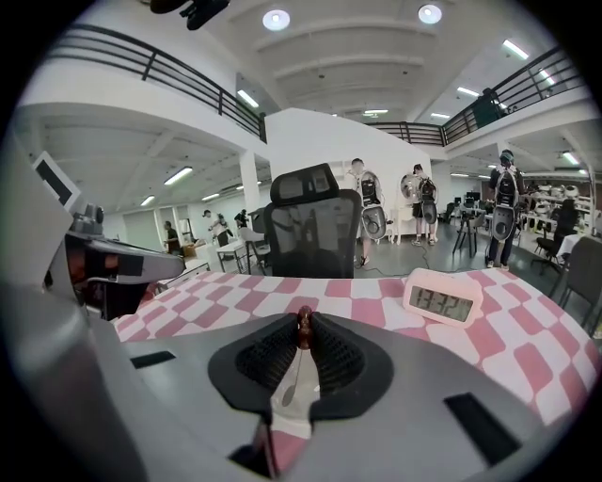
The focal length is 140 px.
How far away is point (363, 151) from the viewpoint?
9.248 ft

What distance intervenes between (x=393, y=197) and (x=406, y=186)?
43.3 cm

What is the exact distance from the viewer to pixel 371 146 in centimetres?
275.5

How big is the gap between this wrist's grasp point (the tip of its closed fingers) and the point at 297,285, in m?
0.308

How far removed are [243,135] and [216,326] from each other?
130.22 inches

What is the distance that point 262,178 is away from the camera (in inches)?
199.85

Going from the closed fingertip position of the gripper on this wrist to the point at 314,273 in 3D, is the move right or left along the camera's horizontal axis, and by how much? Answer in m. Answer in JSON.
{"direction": "right", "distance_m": 0.059}

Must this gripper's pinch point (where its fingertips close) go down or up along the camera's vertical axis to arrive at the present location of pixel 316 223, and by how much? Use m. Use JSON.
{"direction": "up", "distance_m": 0.146}

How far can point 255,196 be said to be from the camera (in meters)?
2.829

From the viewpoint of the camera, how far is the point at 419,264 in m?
1.878

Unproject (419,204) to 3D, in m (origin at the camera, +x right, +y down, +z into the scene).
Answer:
(2.329, -0.767, 2.353)

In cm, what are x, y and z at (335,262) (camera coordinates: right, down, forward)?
(14.6, 9.1, 65.8)

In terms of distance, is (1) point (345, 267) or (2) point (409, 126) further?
(2) point (409, 126)

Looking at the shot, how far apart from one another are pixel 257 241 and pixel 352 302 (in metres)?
2.271

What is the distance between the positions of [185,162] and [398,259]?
4975 mm

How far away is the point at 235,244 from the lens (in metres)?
2.587

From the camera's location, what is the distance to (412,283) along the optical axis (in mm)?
218

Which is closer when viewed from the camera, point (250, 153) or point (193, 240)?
point (250, 153)

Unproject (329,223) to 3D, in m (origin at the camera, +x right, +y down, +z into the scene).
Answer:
(0.119, -0.090, 0.656)

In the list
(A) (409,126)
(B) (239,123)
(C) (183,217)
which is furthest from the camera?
(C) (183,217)

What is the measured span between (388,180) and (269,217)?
10.835ft

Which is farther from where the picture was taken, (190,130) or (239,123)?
(239,123)

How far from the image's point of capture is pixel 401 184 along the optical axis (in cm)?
285.9

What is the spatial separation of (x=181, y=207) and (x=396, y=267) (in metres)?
8.205

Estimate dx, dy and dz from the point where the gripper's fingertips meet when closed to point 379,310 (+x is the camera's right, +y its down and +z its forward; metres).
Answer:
(0.166, 0.089, 0.158)

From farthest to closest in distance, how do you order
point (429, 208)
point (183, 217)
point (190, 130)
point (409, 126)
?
1. point (183, 217)
2. point (409, 126)
3. point (429, 208)
4. point (190, 130)

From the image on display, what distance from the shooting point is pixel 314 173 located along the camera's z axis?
2.102 ft
